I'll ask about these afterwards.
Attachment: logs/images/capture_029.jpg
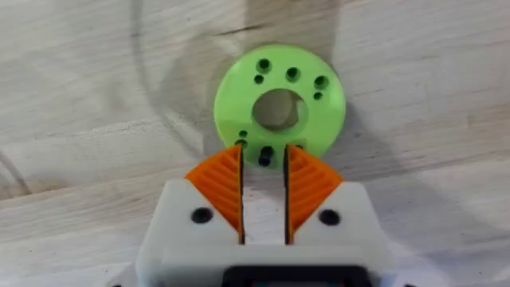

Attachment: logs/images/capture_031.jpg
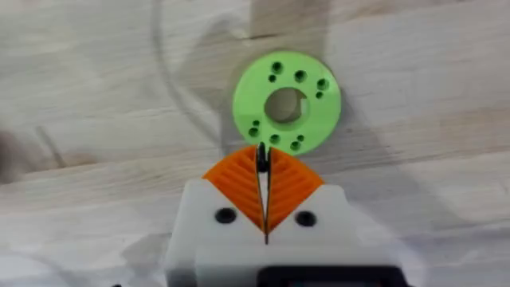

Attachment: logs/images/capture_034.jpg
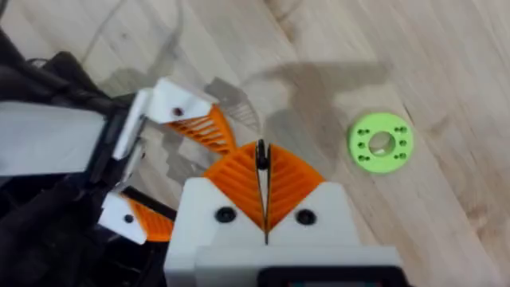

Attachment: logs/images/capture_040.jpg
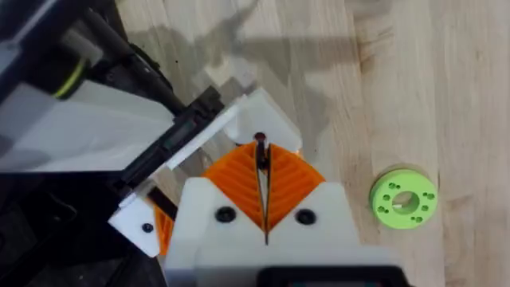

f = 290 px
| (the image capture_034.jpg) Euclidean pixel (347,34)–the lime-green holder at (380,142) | 164 mm |
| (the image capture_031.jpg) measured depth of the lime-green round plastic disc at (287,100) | 255 mm |
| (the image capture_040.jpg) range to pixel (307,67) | 381 mm |
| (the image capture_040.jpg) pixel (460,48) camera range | 369 mm |
